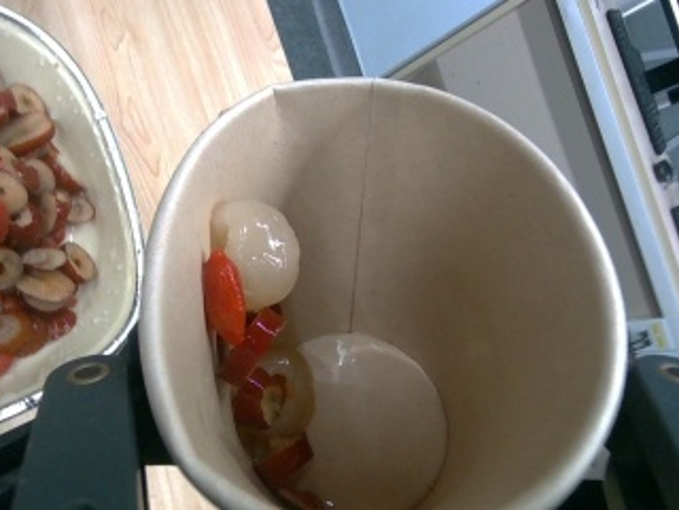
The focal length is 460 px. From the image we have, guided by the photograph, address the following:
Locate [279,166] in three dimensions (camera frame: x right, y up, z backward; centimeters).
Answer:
(-1.5, 2.1, -11.1)

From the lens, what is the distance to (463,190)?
0.11m

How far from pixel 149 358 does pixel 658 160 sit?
1549mm

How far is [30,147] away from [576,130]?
1343mm

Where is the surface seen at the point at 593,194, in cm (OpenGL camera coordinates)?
(66.9, 16.0, -125.2)

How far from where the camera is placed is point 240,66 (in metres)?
0.42

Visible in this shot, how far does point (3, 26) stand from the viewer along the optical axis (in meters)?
0.16

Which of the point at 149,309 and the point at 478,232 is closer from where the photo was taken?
the point at 149,309

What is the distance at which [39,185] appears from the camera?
15.9 cm

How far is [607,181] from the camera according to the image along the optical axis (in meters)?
1.23

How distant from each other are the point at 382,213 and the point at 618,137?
1.27 metres

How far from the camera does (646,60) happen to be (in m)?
1.52

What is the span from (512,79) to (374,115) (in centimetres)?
138.6

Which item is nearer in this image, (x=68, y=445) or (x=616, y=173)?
(x=68, y=445)

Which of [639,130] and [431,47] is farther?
[431,47]

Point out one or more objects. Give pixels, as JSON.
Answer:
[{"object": "cup", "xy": [385, 309]}]

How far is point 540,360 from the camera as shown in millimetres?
90

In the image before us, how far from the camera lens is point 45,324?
0.16 m
